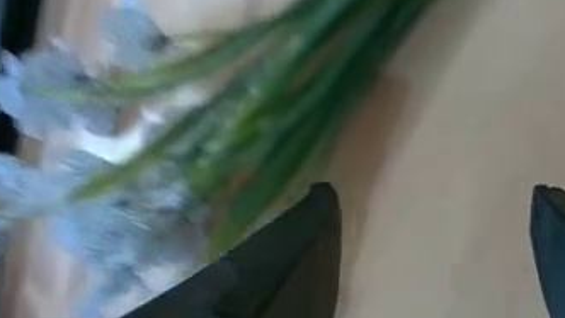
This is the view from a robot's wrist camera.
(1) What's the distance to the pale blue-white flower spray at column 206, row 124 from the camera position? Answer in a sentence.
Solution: The range from the camera to the pale blue-white flower spray at column 206, row 124 is 18.3 centimetres.
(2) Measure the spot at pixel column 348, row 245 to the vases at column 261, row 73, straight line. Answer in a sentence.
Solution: No vases in view, so I can't say.
